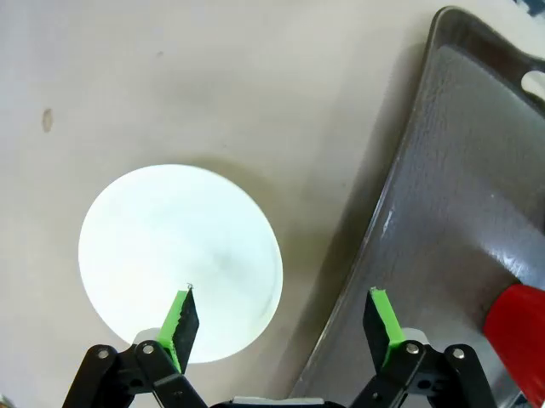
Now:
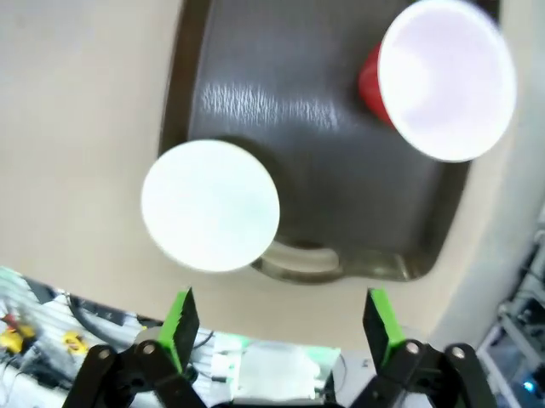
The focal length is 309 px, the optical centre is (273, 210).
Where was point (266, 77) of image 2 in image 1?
[417, 318]
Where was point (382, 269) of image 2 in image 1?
out of view
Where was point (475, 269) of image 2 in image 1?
hidden
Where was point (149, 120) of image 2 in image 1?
[267, 346]
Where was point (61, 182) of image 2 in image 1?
hidden
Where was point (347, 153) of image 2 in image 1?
hidden
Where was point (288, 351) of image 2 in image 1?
out of view
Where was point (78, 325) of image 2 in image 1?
out of view
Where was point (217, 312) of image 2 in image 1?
out of view
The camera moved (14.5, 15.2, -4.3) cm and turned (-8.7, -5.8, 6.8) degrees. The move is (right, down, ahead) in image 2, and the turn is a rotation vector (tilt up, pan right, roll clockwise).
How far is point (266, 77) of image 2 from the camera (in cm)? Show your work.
Match in image 1: (417, 318)
Lens distortion: too large to triangulate
Depth: about 25.1 cm
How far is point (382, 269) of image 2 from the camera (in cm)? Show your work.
Match in image 1: out of view, so can't triangulate
Depth: about 30.2 cm
